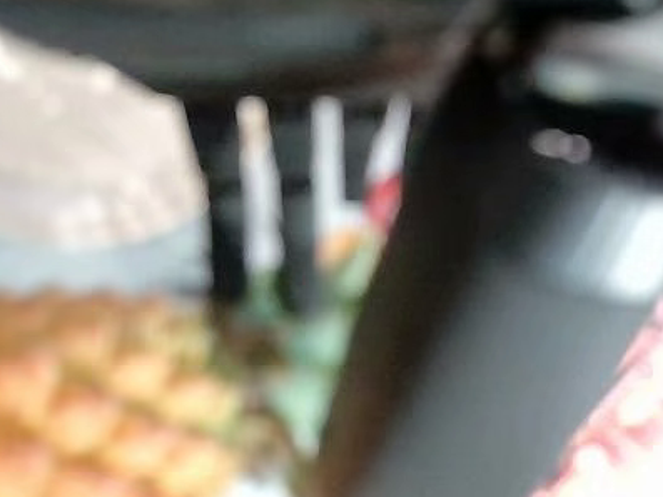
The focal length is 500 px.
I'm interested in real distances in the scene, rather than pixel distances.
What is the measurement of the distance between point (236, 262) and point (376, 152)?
0.058 meters

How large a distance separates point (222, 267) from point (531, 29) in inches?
4.59

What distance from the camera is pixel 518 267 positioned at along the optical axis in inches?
1.92

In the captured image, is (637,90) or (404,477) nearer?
(637,90)

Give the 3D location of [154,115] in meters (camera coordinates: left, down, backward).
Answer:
(0.084, -0.063, -0.240)

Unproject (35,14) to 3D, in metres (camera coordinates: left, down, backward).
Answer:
(0.034, -0.027, -0.059)

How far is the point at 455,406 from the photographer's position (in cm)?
7.0

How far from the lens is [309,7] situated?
0.051 metres

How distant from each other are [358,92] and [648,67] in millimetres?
44

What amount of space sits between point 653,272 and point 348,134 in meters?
0.118

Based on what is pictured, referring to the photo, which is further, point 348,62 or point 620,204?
point 348,62

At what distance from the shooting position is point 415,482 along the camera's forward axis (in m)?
0.085

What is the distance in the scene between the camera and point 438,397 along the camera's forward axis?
0.228 feet

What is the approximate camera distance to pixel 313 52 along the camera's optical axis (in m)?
0.064

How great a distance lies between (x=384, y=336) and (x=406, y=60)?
38mm

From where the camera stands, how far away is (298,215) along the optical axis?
0.142 m

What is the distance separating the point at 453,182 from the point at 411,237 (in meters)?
0.010

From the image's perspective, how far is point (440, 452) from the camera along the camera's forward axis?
0.258 ft

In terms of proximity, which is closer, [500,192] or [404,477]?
[500,192]

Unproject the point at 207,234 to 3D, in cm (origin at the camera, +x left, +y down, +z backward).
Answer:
(3.7, -0.4, -15.2)

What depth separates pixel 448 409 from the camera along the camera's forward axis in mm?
71
